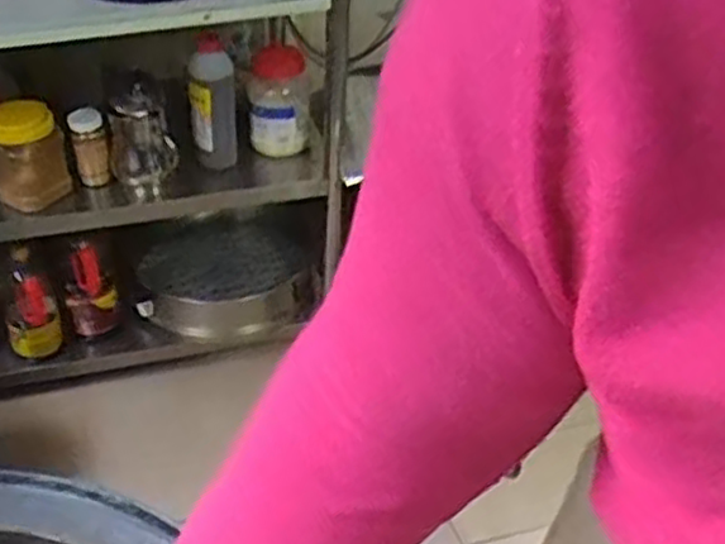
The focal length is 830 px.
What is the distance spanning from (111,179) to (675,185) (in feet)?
4.536

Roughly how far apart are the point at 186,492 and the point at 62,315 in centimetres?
42.1

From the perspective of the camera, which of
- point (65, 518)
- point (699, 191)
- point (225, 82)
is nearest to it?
point (699, 191)

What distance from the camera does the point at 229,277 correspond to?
5.788ft

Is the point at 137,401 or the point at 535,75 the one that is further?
the point at 137,401

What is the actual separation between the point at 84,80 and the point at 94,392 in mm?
626

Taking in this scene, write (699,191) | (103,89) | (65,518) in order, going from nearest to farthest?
(699,191), (65,518), (103,89)

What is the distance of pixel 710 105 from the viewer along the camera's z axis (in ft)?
0.625

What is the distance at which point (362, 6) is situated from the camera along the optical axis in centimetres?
193.7

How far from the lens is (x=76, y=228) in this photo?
4.683 ft

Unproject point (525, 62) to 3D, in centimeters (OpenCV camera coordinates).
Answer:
(3.8, -4.9, 20.5)

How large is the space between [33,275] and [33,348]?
0.166 metres

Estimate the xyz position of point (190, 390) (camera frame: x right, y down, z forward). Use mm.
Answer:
(-336, 230, 1581)

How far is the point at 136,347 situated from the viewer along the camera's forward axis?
1.630 m

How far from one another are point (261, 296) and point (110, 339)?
1.046 ft

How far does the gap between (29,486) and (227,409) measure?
936 mm

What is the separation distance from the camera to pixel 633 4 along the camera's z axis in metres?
0.186

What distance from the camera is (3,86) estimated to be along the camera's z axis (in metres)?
1.553

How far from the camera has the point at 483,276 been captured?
0.816ft

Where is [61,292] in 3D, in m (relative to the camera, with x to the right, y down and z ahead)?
(-0.567, 0.039, 1.512)

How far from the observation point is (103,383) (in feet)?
5.252

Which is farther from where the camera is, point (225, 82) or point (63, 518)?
point (225, 82)

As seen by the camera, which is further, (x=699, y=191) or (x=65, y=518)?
(x=65, y=518)
